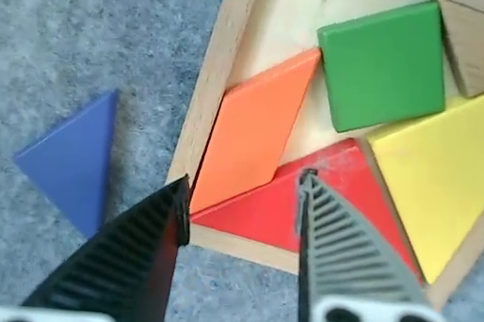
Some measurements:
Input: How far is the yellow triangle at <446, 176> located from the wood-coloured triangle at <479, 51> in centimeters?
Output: 4.3cm
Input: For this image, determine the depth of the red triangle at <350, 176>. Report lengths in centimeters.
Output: 14.8cm
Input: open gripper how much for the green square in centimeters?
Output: 3.6cm
